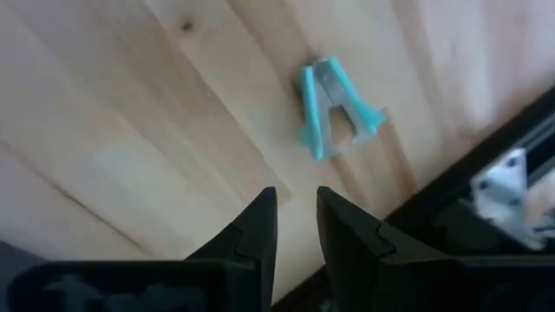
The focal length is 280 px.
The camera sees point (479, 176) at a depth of 220 mm.
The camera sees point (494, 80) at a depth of 209 mm.
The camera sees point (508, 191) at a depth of 217 mm.
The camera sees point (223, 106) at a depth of 154 mm.
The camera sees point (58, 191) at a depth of 145 mm.
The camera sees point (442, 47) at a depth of 184 mm.
